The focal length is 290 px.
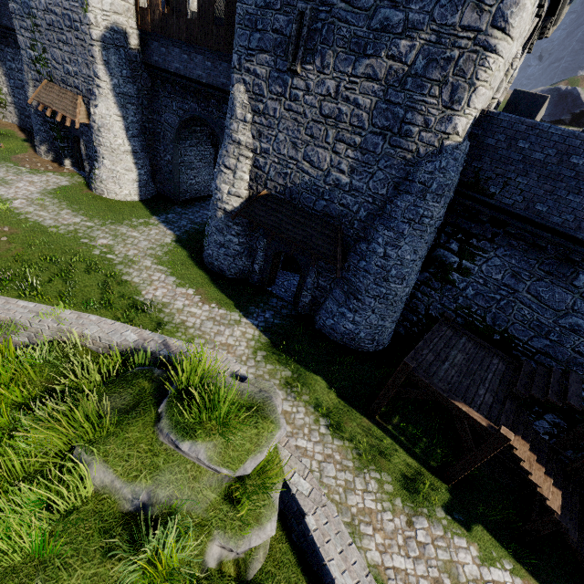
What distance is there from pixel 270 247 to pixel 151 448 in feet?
40.0

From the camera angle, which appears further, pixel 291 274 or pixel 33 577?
pixel 291 274

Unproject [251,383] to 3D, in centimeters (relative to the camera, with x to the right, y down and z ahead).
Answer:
(-77, 175, 556)

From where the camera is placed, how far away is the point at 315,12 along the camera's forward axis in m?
9.98

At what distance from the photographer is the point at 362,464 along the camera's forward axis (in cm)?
984

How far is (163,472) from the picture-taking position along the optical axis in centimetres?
400

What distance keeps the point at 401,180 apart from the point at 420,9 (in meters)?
4.68

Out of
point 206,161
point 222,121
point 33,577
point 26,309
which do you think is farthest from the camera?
point 206,161

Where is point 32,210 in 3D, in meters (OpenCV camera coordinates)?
(-15.79, -4.97, 17.77)

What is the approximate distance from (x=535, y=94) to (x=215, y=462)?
1697 centimetres

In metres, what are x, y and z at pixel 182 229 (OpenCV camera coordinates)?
(-7.44, -4.26, 19.92)

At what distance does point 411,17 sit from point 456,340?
10.6 metres

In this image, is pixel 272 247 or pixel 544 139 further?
pixel 272 247

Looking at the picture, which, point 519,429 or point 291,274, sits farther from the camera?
point 291,274

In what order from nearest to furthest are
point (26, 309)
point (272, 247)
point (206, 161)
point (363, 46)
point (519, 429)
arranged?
point (26, 309) → point (519, 429) → point (363, 46) → point (272, 247) → point (206, 161)

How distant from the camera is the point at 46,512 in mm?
3594

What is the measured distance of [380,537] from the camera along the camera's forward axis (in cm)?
824

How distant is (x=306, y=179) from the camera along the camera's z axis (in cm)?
1269

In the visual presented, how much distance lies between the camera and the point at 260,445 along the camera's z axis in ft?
14.1

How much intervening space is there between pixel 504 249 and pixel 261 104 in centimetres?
1138

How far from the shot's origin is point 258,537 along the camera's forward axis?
405cm

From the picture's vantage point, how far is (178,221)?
2069 centimetres

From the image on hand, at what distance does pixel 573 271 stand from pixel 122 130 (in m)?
24.7
